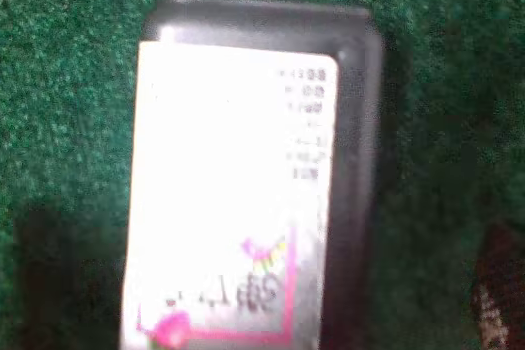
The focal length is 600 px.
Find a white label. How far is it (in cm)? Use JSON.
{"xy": [235, 127], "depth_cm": 9.6}
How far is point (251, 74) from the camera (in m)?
0.096
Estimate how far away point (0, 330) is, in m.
0.140
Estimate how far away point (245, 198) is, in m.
0.096
